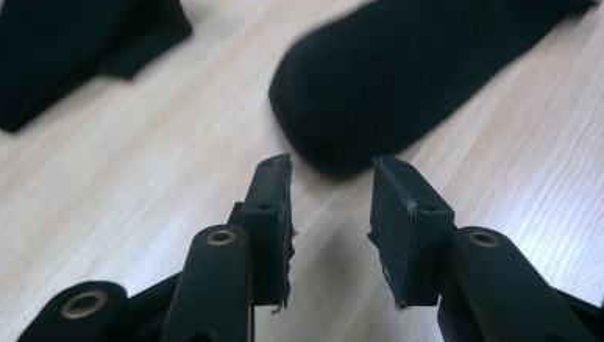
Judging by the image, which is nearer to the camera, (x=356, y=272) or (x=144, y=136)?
(x=356, y=272)

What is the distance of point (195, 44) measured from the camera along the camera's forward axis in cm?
18.5

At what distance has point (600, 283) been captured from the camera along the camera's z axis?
114 millimetres

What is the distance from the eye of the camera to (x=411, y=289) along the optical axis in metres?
0.078

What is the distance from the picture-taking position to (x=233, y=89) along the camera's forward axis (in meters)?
0.167

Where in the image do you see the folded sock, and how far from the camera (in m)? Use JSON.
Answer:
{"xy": [64, 39], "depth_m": 0.172}

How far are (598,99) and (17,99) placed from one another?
268 millimetres

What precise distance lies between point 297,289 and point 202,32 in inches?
5.82

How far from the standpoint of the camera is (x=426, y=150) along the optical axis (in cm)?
14.3

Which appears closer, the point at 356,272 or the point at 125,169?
the point at 356,272

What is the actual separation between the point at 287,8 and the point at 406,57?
7.5 centimetres

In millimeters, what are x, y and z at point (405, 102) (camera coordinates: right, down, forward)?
(46, -31, 152)

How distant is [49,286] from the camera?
0.130 metres

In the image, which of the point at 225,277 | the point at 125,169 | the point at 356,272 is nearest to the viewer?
the point at 225,277

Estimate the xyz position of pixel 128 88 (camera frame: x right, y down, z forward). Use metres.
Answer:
(-0.090, -0.043, 0.174)

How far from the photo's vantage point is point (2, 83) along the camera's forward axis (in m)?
0.164

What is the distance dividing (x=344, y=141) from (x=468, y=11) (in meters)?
0.101

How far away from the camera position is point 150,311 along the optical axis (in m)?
0.065
